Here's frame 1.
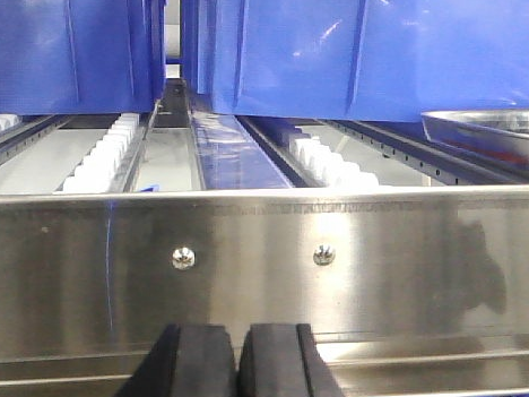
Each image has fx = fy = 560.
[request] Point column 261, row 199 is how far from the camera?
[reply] Point column 261, row 199 sits 22.7 cm from the camera.
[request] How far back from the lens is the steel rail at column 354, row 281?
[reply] From the lens, the steel rail at column 354, row 281 is about 18.9 cm away.
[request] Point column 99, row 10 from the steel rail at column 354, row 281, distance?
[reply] The estimated distance from the steel rail at column 354, row 281 to point column 99, row 10 is 54.6 cm.
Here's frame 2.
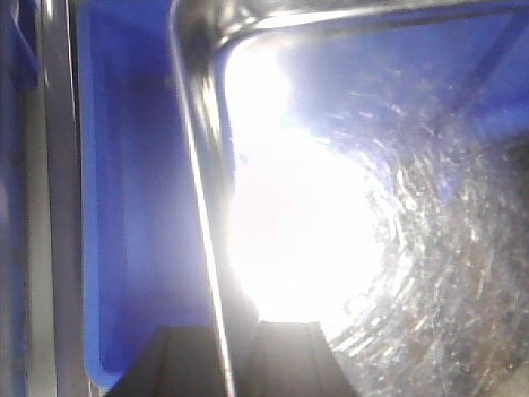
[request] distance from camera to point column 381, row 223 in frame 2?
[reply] The range from the camera to point column 381, row 223 in frame 2 is 21.7 cm.
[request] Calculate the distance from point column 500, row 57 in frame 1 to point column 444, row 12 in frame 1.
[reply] Point column 500, row 57 in frame 1 and point column 444, row 12 in frame 1 are 6.8 cm apart.
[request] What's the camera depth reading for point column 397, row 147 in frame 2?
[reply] Seen from the camera, point column 397, row 147 in frame 2 lies at a depth of 22.6 cm.
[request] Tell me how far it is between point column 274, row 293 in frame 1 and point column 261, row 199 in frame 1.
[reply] distance from point column 274, row 293 in frame 1 to point column 261, row 199 in frame 1 is roughly 7.9 cm
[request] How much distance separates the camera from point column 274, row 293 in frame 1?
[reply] Looking through the camera, point column 274, row 293 in frame 1 is about 15.3 cm away.
